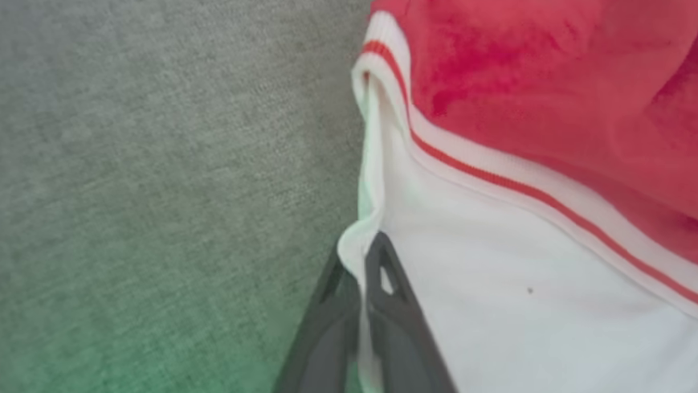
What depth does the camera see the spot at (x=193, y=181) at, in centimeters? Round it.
11 cm
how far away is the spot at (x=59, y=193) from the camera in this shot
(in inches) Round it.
4 in
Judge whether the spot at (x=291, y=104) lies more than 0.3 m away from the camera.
No
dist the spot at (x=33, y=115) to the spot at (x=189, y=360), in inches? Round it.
3 in
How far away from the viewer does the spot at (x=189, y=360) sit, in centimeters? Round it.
10 cm
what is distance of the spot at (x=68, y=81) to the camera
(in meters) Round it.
0.11 m
